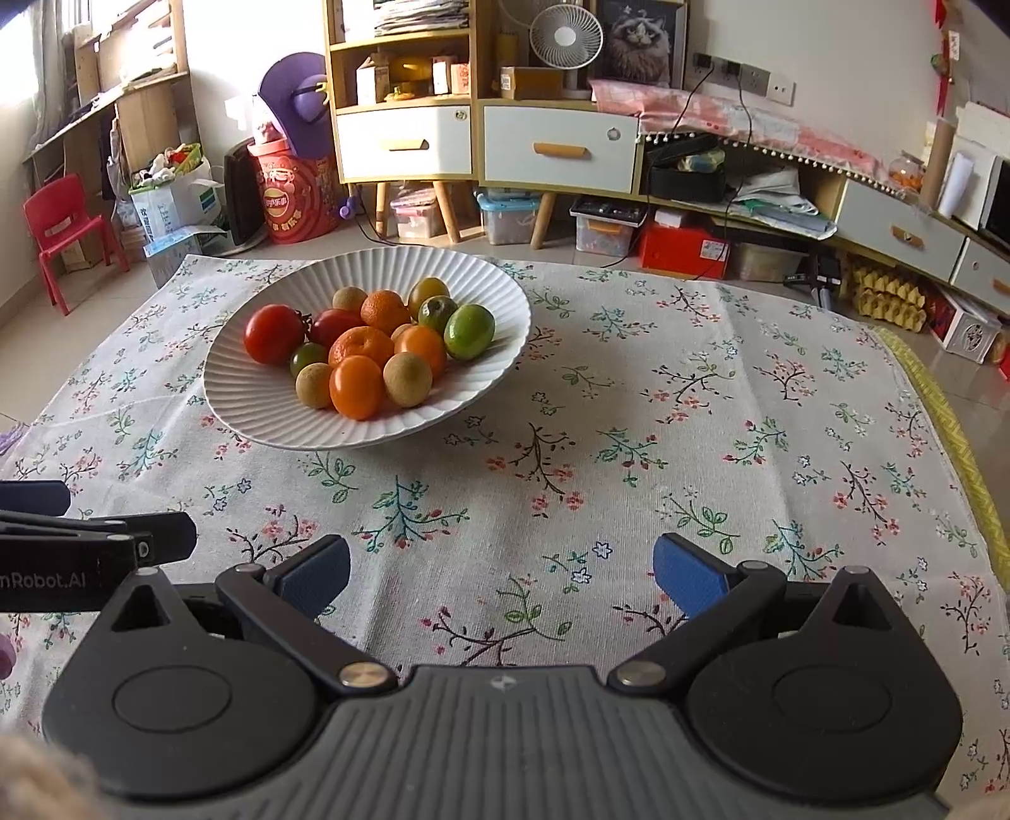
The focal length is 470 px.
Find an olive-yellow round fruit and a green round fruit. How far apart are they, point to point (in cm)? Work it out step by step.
Olive-yellow round fruit: at (404, 374), depth ≈ 23.2 cm
Green round fruit: at (468, 337), depth ≈ 25.9 cm
Offset in the image plane ≈ 3.8 cm
Depth offset = 25.9 - 23.2 = 2.7 cm
Straight-line distance = √(offset in the image plane² + depth offset²) = √(3.8² + 2.7²) = 4.7 cm
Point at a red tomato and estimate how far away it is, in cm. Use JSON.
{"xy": [275, 328], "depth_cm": 26.5}
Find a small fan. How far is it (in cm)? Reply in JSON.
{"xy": [566, 35], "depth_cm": 84.0}
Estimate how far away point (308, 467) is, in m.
0.254
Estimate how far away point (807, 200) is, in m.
0.902
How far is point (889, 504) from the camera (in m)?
0.214
